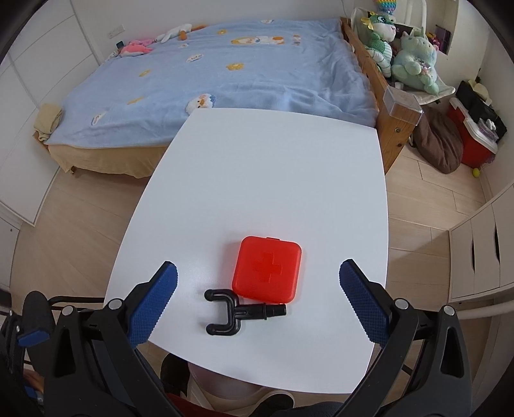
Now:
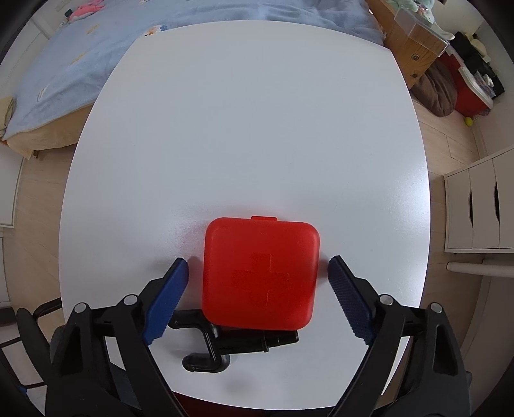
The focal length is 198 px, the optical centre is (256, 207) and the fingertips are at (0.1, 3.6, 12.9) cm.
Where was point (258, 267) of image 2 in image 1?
[265, 260]
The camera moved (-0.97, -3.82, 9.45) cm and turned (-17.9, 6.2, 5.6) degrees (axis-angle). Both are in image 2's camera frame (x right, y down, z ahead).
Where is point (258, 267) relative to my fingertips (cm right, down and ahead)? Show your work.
In image 1: (265, 260)
Lens distortion: small
Corrected for the turn = (265, 260) rotated by (17.9, -6.2, -5.6) degrees = (245, 197)
Shift in y = 197 - 267 = -70 px
Pixels from centre = 197 - 207 = -10 px
Depth = (focal length * move down - pixels from centre * move ahead) / shift = (198 * (-3.82) - (-10) * 9.45) / (-70) = (-756.36 - (-94.5)) / (-70) = -661.86 / (-70) = 9.5 cm
Right of the camera = (x - centre x) * depth / focal length = (258 - 256) * 9.5 / 198 = 0.1 cm
Down from the camera = (y - centre y) * depth / focal length = (267 - 207) * 9.5 / 198 = 2.9 cm
From the fingertips = (right, down, depth) - fingertips = (0.1, 2.9, 9.5) - (0.1, 3.6, 12.9) = (0.0, -0.7, -3.4) cm
Between the fingers? maybe
